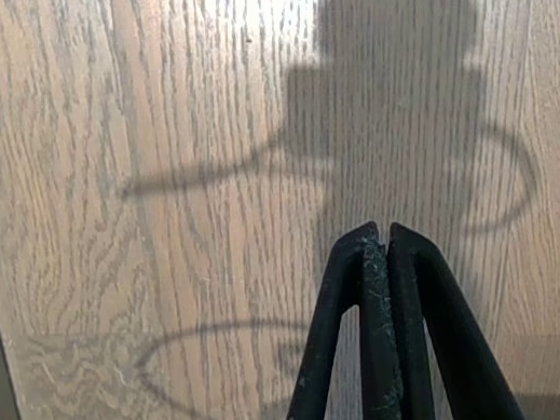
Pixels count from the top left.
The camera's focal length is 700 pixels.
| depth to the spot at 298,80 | 45.5 cm |
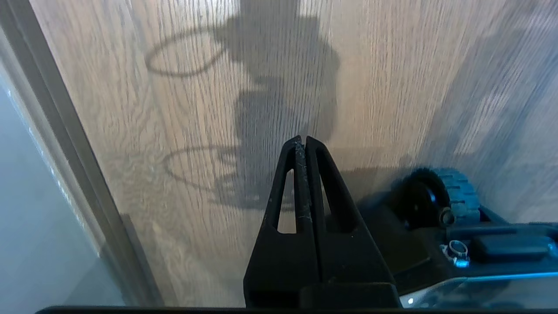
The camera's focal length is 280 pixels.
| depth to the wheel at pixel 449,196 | 45.1 cm |
